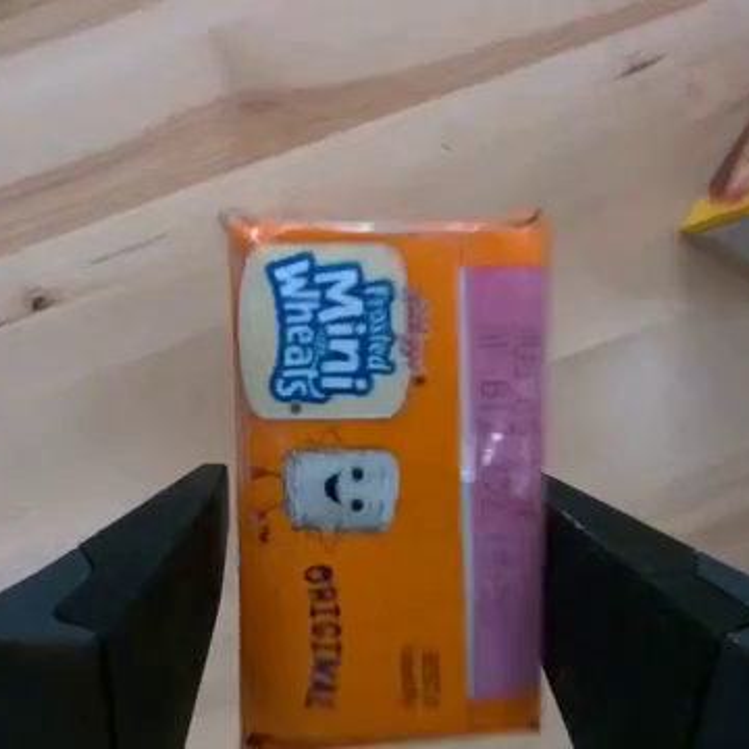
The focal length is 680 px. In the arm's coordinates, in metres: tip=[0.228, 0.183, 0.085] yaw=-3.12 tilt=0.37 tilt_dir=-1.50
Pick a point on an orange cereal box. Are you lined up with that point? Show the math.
Orange cereal box: pixel (388, 469)
Where the gripper would land: (374, 498)
Gap right in the picture: about 0.000 m
Gap up in the picture: about 0.008 m
Picture right, in the arm's axes = (cos(yaw), sin(yaw)) = (cos(-3.12), sin(-3.12)) = (-1.000, -0.022)
Picture up, in the arm's axes = (-sin(yaw), cos(yaw)) = (0.022, -1.000)
Move = gap right * picture right + gap up * picture up = 0.000 * (-1.000, -0.022) + 0.008 * (0.022, -1.000) = (0.000, -0.008) m
New position = tip + move = (0.228, 0.183) + (0.000, -0.008) = (0.228, 0.175) m
Length of the move = sqrt(0.000^2 + (-0.008)^2) = 0.008 m
Lined up (within 0.02 m)? 0.008 < 0.02, so yes
